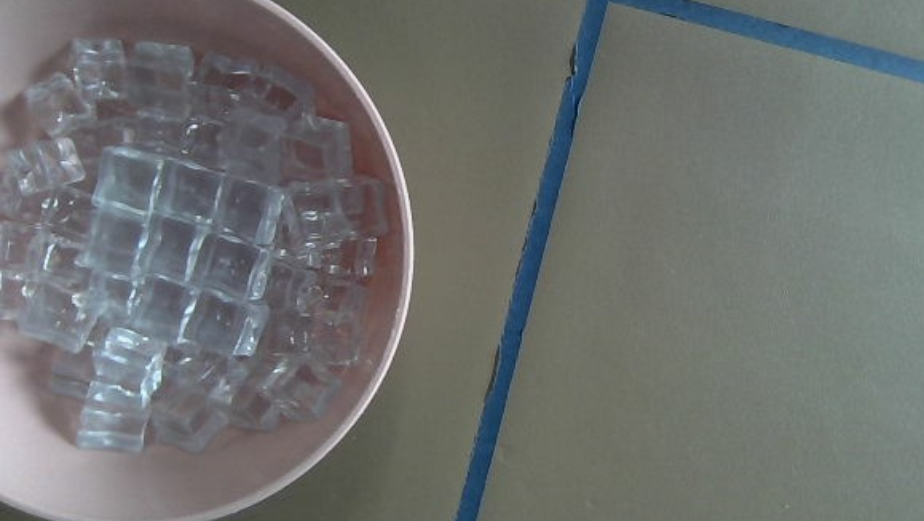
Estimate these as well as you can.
1. To pick up the ice at (58, 109), how wide is it across (cm)?
2.1 centimetres.
